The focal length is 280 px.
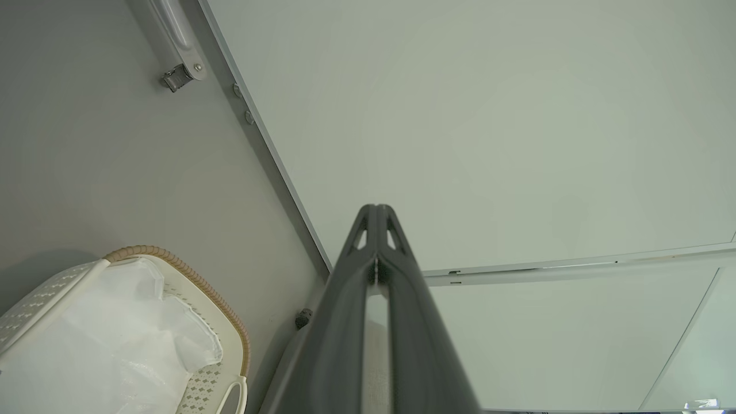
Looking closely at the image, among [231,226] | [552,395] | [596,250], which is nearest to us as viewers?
[231,226]

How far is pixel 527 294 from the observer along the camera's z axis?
89.8cm

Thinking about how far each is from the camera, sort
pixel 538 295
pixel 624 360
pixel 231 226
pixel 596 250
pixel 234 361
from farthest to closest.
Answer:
pixel 624 360
pixel 538 295
pixel 596 250
pixel 231 226
pixel 234 361

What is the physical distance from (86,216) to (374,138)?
1.779 feet

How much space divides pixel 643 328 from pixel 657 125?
2.499 ft

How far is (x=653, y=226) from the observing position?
0.682 metres

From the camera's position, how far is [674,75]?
48.9 centimetres

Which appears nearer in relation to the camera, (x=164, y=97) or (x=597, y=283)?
(x=164, y=97)

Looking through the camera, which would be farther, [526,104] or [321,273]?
[321,273]

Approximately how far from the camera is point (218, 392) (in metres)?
0.427

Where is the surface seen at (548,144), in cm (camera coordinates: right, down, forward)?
(39.8, -11.8, 61.8)

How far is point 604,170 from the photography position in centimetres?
62.1

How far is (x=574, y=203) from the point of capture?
2.265 feet

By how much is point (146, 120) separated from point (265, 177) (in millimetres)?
341

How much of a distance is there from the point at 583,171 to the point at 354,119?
1.776 feet

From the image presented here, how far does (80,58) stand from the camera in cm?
40.5

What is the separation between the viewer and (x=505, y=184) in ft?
2.276

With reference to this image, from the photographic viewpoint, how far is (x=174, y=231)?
524mm

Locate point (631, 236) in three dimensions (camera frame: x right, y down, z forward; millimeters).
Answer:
(689, 103, 717)

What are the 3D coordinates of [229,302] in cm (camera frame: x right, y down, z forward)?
(-31.5, 23.7, 62.6)

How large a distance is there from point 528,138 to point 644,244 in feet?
1.553

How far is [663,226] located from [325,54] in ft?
3.016

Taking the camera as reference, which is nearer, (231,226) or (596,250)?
(231,226)
